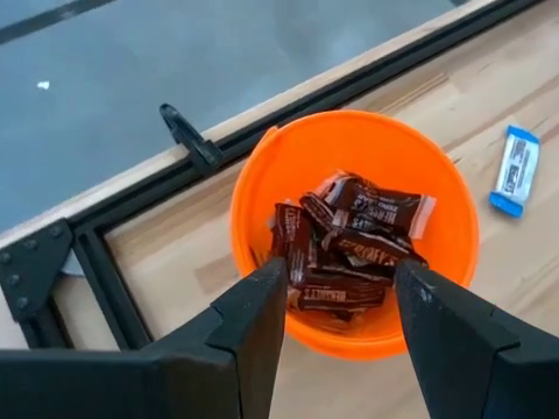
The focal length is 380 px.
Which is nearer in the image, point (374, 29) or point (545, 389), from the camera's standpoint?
point (545, 389)

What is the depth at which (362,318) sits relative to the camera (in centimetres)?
30.0

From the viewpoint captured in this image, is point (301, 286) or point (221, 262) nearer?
point (301, 286)

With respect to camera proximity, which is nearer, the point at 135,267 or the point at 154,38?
the point at 135,267

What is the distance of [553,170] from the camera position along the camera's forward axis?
0.351 m

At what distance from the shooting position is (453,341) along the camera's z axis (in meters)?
0.069

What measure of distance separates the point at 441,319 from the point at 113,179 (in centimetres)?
33.4

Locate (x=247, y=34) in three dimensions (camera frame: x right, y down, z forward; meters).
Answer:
(-0.124, -0.693, 1.505)

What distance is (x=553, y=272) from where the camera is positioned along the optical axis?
31.7 centimetres

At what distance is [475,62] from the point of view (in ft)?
1.294

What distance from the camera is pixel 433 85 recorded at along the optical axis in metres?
0.386

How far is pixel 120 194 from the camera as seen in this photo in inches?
13.18

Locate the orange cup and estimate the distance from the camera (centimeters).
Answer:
(356, 227), 26.6 centimeters

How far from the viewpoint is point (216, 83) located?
1428mm

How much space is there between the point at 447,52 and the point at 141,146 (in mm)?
1157

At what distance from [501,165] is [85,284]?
1.274 ft

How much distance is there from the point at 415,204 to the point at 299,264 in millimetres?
91

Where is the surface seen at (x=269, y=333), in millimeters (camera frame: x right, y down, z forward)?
(-2, 26, 79)
